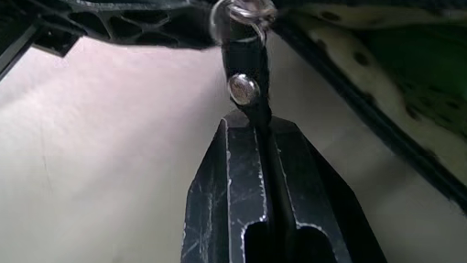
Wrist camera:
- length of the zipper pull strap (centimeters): 1.9
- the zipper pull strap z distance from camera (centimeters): 7.6
